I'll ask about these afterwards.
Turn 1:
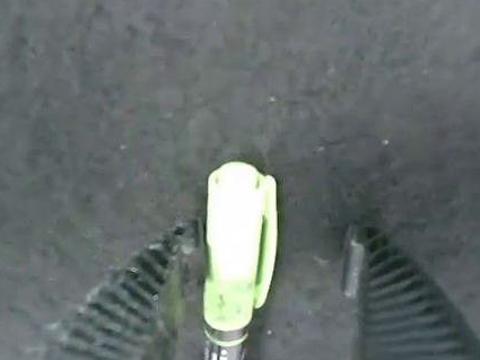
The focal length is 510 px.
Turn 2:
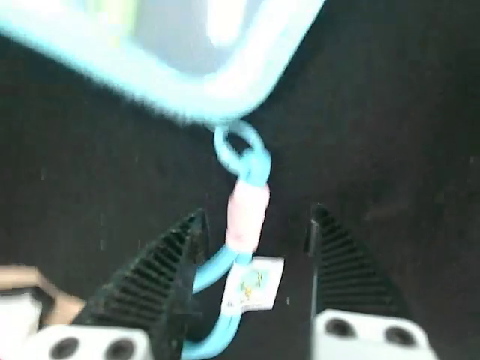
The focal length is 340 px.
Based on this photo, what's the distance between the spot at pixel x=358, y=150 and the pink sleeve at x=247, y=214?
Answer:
53 mm or so.
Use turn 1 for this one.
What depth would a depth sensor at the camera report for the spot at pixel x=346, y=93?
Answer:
Roughly 105 mm from the viewpoint.
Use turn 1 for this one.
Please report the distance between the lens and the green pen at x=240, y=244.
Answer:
That's 120 mm.
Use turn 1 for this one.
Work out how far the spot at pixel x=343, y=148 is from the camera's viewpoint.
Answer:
It's 111 mm away.
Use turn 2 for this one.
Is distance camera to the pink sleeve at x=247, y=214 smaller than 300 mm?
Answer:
yep
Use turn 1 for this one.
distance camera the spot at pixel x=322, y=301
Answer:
135 mm.
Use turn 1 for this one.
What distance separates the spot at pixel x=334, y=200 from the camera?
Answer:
About 118 mm.
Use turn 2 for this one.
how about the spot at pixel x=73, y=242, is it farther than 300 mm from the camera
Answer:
nope
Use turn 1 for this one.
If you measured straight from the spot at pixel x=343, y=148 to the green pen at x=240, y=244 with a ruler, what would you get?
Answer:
Somewhere around 33 mm.
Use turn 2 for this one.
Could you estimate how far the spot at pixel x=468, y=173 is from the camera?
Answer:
About 144 mm from the camera.
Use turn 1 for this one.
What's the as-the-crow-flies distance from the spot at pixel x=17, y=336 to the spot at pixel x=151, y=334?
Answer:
~80 mm
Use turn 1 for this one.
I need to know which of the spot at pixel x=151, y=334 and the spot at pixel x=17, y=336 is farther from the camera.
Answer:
The spot at pixel x=17, y=336 is deeper.
